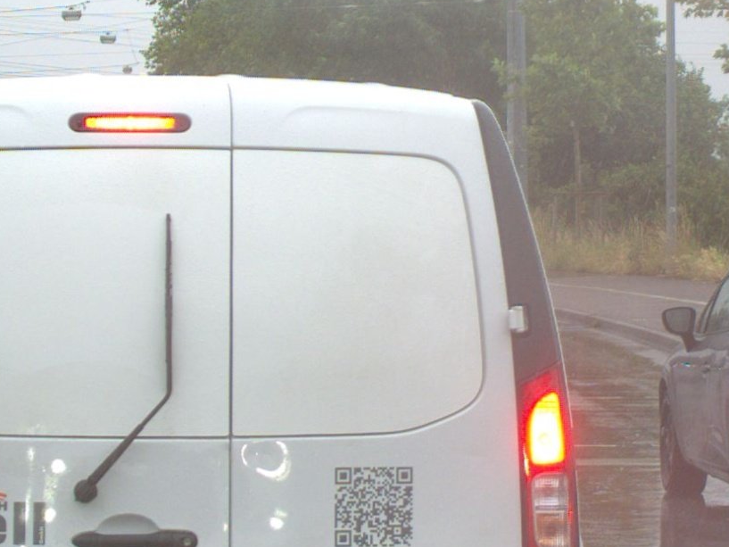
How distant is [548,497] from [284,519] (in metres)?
0.51

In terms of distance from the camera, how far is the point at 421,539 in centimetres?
582

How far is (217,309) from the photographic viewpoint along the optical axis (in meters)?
5.79

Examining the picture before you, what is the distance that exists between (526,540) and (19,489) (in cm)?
97

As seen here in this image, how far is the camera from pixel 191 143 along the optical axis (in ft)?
19.1

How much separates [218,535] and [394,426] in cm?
39

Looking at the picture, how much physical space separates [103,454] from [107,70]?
2.36 feet

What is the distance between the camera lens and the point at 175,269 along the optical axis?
5770mm

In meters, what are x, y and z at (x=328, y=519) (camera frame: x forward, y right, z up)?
(5.80, -0.07, -0.46)

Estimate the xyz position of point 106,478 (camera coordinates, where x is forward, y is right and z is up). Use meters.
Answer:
(5.78, -0.49, -0.39)

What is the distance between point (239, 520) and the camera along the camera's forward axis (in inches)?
228

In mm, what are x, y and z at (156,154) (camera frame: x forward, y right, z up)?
(6285, -427, 242)

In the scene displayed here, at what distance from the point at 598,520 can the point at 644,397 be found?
0.26 metres

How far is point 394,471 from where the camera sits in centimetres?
578

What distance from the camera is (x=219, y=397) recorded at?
575cm

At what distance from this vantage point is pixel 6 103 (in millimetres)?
5867

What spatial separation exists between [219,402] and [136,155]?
773mm

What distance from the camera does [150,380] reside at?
578 cm
